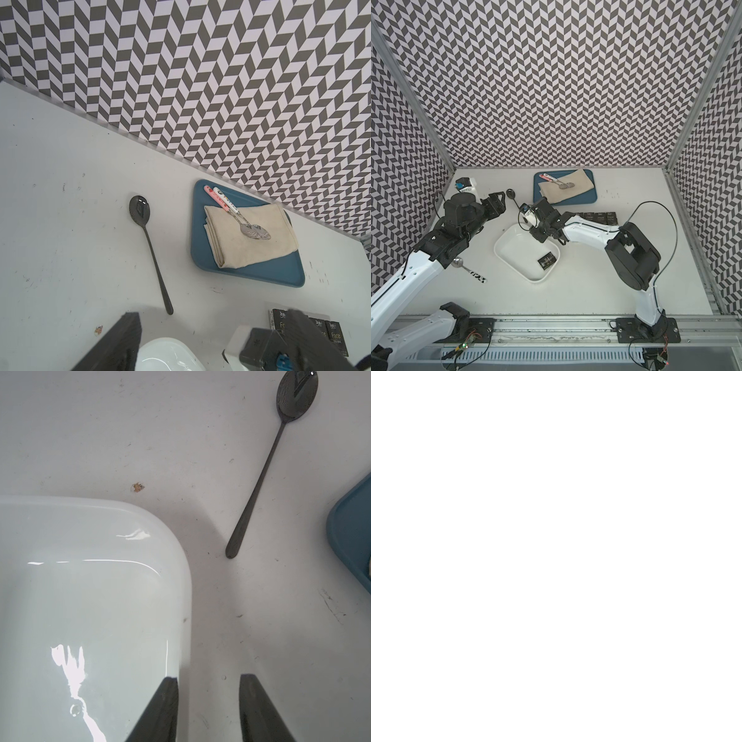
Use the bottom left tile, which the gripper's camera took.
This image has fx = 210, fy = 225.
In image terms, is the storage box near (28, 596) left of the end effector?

Yes

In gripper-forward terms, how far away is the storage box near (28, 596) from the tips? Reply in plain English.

Along the gripper's pointing direction, the storage box near (28, 596) lies ahead of the fingertips by 2.5 in.

